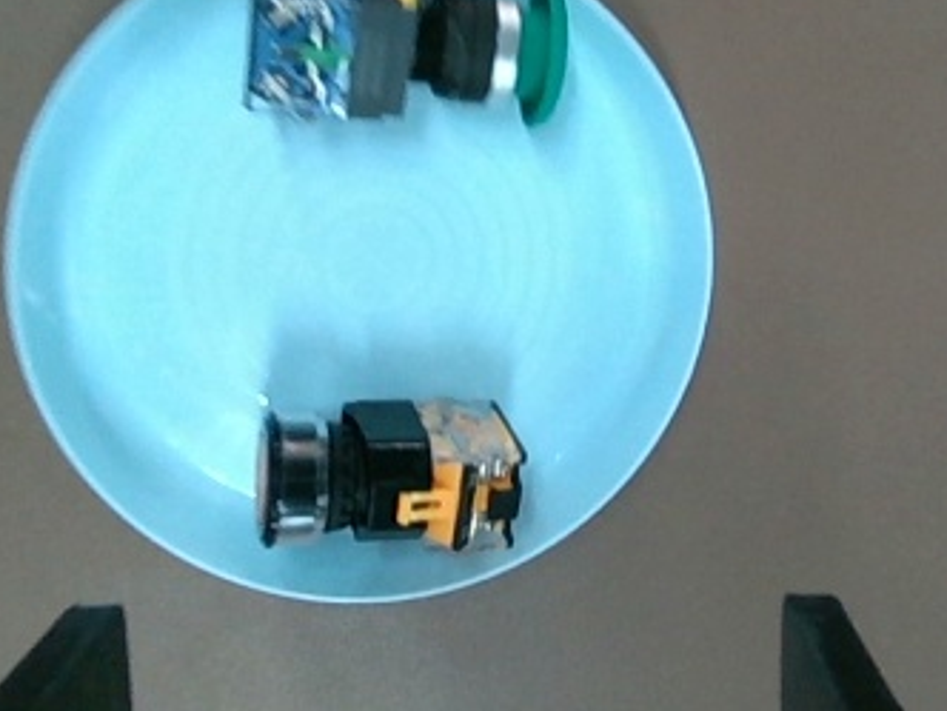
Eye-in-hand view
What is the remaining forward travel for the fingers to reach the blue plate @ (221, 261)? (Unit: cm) Approximately 14.0 cm
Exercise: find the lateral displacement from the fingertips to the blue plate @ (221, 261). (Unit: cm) Left: 7.4 cm
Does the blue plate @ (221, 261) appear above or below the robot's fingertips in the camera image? Above
